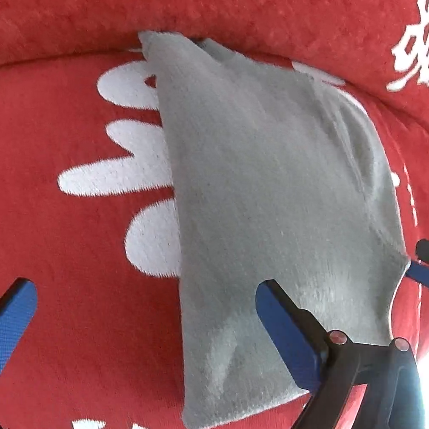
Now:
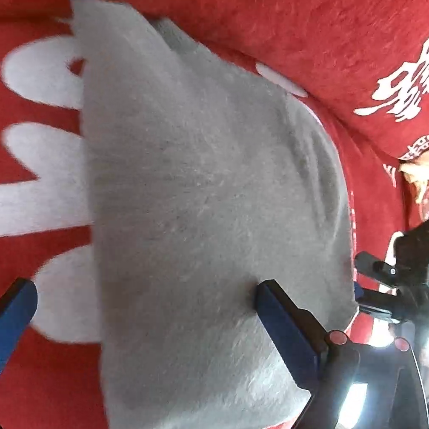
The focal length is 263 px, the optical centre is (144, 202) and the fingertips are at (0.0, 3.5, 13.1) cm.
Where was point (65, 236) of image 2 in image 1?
[155, 193]
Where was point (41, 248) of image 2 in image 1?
[137, 202]
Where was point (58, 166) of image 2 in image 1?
[146, 146]
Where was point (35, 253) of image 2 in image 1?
[133, 206]
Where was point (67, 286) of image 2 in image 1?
[155, 230]
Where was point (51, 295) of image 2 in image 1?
[143, 237]
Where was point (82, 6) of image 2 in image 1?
[146, 38]
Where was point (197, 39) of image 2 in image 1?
[235, 49]
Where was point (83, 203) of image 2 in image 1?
[166, 170]
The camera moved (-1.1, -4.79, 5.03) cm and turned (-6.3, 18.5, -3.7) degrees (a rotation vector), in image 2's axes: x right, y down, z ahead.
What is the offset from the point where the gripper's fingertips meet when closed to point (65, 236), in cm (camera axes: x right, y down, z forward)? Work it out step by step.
In image 1: (155, 193)
Lens distortion: small
With the camera's turn undone = (155, 193) rotated by (6.3, -18.5, 3.7) degrees = (69, 161)
Disparity in y = 161 − 236 = -75 px
Pixels from centre = 161 − 202 = -41 px
Depth = (focal length × move down − pixels from centre × move ahead) / disparity = (263 × (-4.79) − (-41) × 5.03) / (-75) = (-1259.77 − (-206.23)) / (-75) = -1053.54 / (-75) = 14.0 cm
Right of the camera = (x − centre x) × depth / focal length = (65 − 144) × 14.0 / 263 = -4.2 cm
Down from the camera = (y − centre y) × depth / focal length = (236 − 202) × 14.0 / 263 = 1.8 cm
Offset = (right, down, depth) − fingertips = (-4.2, 1.8, 14.0) − (0.0, 3.5, 13.1) = (-4.2, -1.7, 0.9) cm
Is that point where the fingertips would close? maybe
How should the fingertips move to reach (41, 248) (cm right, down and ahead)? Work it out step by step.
In image 1: (137, 202)
Lens distortion: small
With the camera's turn undone = (137, 202) rotated by (6.3, -18.5, 3.7) degrees = (49, 168)
Disparity in y = 168 − 248 = -80 px
Pixels from centre = 168 − 202 = -34 px
Depth = (focal length × move down − pixels from centre × move ahead) / disparity = (263 × (-4.79) − (-34) × 5.03) / (-80) = (-1259.77 − (-171.02)) / (-80) = -1088.75 / (-80) = 13.6 cm
Right of the camera ≈ -5.7 cm
Down from the camera ≈ 2.6 cm
Offset = (right, down, depth) − fingertips = (-5.7, 2.6, 13.6) − (0.0, 3.5, 13.1) = (-5.7, -0.9, 0.5) cm
Is that point where the fingertips would close? no
